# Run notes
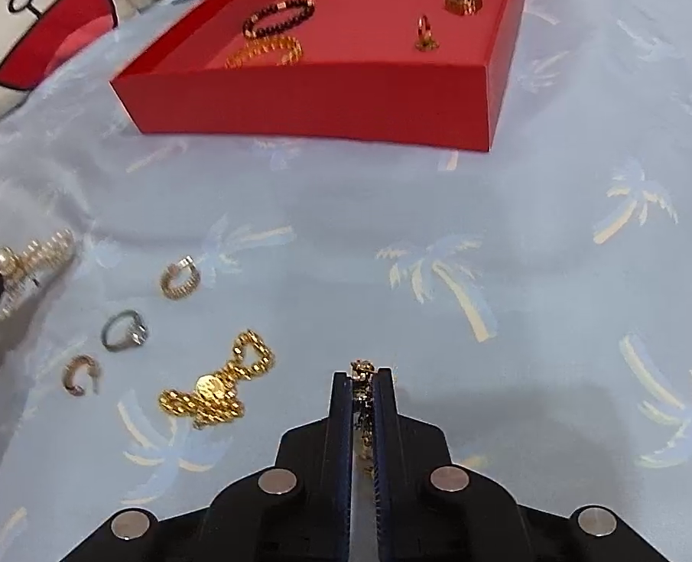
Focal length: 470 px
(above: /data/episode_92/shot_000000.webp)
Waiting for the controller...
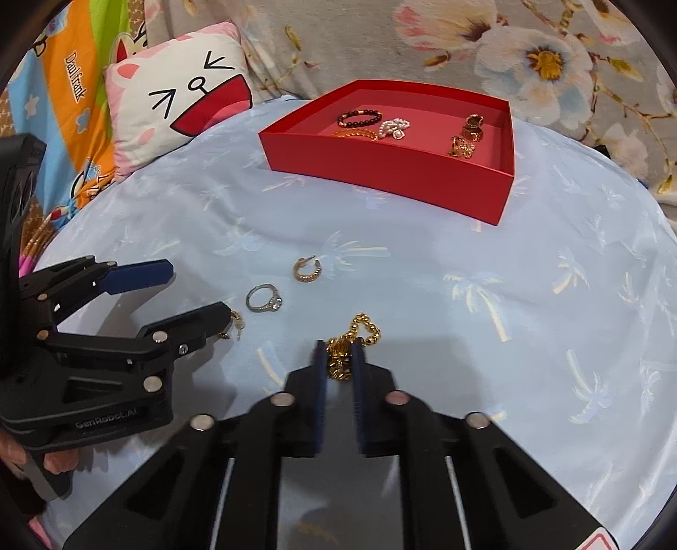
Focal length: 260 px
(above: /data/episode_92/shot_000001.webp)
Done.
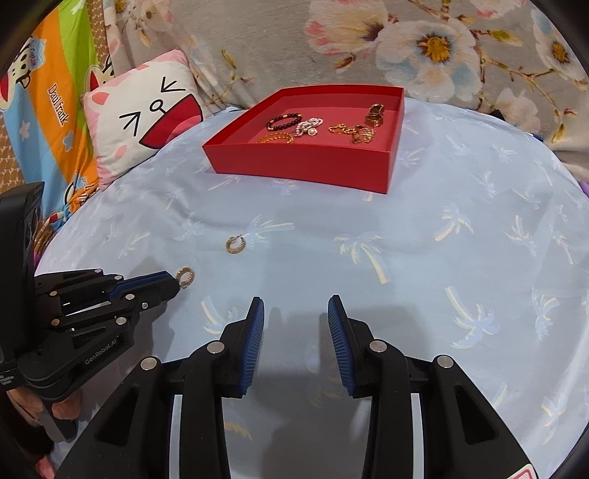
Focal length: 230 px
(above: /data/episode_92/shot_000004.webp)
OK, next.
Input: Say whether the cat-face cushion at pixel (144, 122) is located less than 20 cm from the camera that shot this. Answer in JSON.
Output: {"answer": false}
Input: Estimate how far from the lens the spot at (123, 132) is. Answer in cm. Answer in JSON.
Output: {"answer_cm": 39.5}
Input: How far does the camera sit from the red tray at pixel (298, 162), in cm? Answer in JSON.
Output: {"answer_cm": 22.9}
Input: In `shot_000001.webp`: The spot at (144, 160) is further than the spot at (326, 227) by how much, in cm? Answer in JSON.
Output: {"answer_cm": 19.3}
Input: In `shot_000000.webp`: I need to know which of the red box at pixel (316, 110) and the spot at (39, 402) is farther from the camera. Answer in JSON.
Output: {"answer": "red box at pixel (316, 110)"}
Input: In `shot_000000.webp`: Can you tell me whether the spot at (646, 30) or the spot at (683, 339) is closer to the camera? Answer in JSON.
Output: {"answer": "spot at (683, 339)"}
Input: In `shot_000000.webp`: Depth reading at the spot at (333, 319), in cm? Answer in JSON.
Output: {"answer_cm": 16.8}
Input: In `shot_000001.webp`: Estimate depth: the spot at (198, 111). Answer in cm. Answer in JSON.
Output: {"answer_cm": 38.6}
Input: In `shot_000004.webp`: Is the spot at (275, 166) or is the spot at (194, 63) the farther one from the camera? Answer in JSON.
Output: {"answer": "spot at (194, 63)"}
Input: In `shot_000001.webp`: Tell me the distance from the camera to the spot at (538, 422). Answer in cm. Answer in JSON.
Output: {"answer_cm": 9.0}
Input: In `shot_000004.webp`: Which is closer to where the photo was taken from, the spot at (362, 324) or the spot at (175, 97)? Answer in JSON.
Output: {"answer": "spot at (362, 324)"}
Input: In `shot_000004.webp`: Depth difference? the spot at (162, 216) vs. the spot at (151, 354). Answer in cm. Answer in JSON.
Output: {"answer_cm": 12.0}
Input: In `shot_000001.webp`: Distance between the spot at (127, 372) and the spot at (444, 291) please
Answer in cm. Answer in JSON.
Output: {"answer_cm": 16.4}
